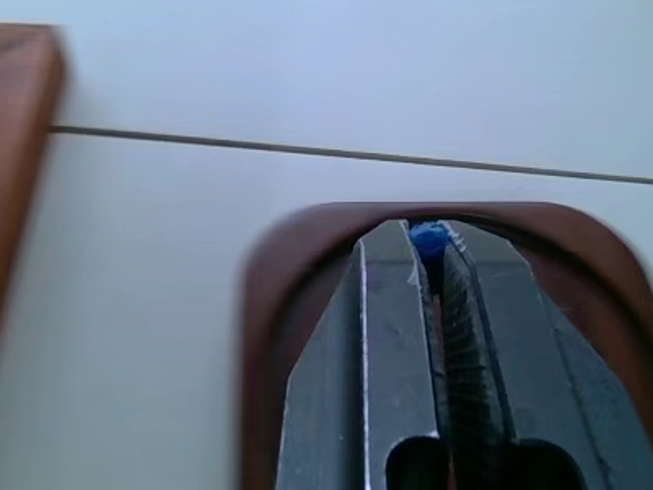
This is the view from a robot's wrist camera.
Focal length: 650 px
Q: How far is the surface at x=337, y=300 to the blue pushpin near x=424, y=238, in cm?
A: 2.2 centimetres
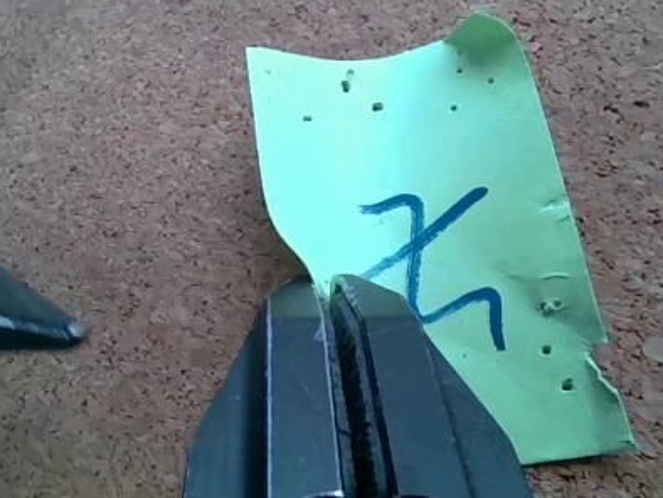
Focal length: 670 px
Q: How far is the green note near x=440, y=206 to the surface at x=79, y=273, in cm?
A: 7.4 centimetres
